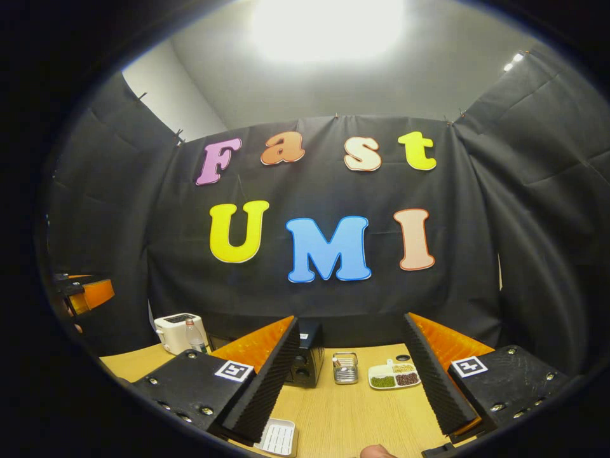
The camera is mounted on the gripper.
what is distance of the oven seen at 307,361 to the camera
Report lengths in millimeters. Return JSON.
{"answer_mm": 419}
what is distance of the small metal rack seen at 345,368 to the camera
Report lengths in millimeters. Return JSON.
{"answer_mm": 450}
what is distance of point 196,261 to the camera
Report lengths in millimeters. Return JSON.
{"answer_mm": 913}
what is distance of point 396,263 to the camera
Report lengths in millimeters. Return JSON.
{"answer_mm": 707}
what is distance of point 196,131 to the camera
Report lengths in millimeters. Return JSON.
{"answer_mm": 1707}
